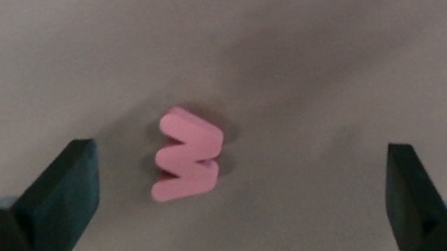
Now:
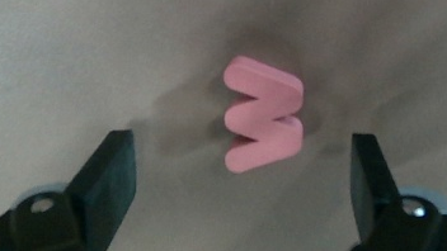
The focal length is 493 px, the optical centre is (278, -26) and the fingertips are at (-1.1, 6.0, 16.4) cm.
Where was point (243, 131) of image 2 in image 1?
[169, 168]
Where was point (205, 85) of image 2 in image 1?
[143, 127]
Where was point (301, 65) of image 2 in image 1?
[224, 120]
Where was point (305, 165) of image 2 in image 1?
[217, 200]
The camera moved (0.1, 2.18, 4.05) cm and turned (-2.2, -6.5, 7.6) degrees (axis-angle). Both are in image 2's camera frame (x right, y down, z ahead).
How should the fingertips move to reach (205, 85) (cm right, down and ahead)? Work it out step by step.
Match in image 1: (143, 127)
Lens distortion: small
Corrected for the turn = (143, 127) rotated by (2.2, 6.5, -7.6) degrees = (222, 116)
Parallax in y = 116 - 85 = 31 px
Pixels from centre = 116 - (-26) = 142 px
Depth = (focal length · move down - pixels from centre · move ahead) / parallax = (493 · 2.18 - 142 · 4.05) / 31 = (1074.74 - 575.1) / 31 = 499.64 / 31 = 16.1 cm
Right of the camera = (x - centre x) · depth / focal length = (205 - 278) · 16.1 / 493 = -2.4 cm
Down from the camera = (y - centre y) · depth / focal length = (85 - (-26)) · 16.1 / 493 = 3.6 cm
From the fingertips = (right, down, depth) - fingertips = (-2.4, 3.6, 16.1) - (-1.1, 6.0, 16.4) = (-1.3, -2.4, -0.3) cm
Between the fingers? no
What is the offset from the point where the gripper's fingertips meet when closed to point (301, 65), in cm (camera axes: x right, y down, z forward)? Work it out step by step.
Match in image 1: (224, 120)
Lens distortion: small
Corrected for the turn = (224, 120) rotated by (2.2, 6.5, -7.6) degrees = (298, 101)
Parallax in y = 101 - 65 = 36 px
Pixels from centre = 101 - (-26) = 127 px
Depth = (focal length · move down - pixels from centre · move ahead) / parallax = (493 · 2.18 - 127 · 4.05) / 36 = (1074.74 - 514.35) / 36 = 560.39 / 36 = 15.6 cm
Right of the camera = (x - centre x) · depth / focal length = (301 - 278) · 15.6 / 493 = 0.7 cm
Down from the camera = (y - centre y) · depth / focal length = (65 - (-26)) · 15.6 / 493 = 2.9 cm
From the fingertips = (right, down, depth) - fingertips = (0.7, 2.9, 15.6) - (-1.1, 6.0, 16.4) = (1.8, -3.1, -0.8) cm
Between the fingers? no
